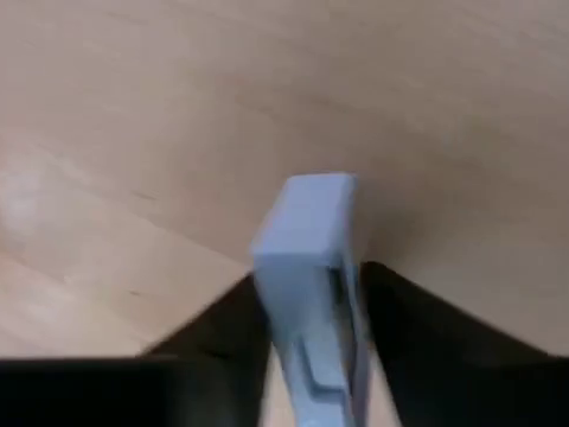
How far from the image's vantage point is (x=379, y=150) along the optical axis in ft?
0.259

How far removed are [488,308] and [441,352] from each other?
0.035m

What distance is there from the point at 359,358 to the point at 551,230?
5.0 cm

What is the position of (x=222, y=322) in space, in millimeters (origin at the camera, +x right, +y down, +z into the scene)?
(-11, 19, 69)

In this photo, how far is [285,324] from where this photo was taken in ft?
0.255

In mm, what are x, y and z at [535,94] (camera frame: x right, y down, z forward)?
(45, -21, 67)

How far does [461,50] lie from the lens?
0.219 feet

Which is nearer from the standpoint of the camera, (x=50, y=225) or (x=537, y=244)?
(x=537, y=244)

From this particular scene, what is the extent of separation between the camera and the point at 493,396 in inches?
2.03

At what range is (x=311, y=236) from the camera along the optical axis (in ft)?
0.240

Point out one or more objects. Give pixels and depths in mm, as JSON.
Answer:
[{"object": "pale grey-blue block", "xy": [309, 220], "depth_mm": 78}]

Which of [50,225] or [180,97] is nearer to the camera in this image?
[180,97]

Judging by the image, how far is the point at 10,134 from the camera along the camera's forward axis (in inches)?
3.99

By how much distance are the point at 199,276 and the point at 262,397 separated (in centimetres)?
3.9

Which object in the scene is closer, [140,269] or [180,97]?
[180,97]

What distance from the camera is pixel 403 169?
0.080 m

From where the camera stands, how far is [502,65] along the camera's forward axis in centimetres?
6.6
